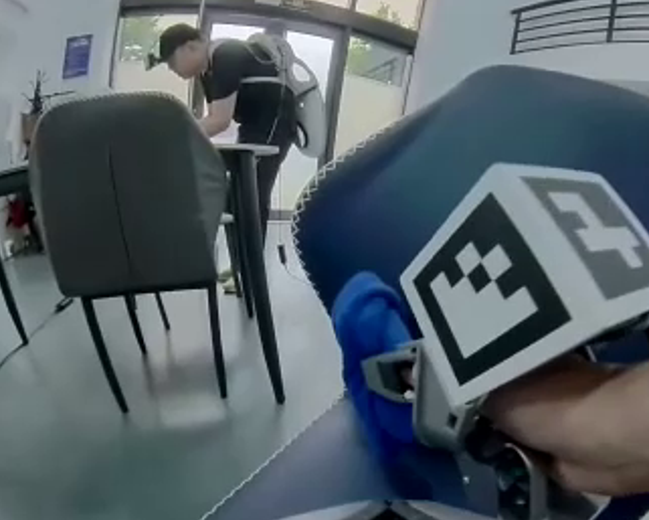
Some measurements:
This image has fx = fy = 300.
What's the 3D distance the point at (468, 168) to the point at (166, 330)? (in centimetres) approx. 136.0 centimetres
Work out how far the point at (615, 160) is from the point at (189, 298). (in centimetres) approx. 172.9 centimetres
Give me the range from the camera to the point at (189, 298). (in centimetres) approx. 161.0 centimetres
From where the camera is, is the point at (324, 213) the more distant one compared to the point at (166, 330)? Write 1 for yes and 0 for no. 0
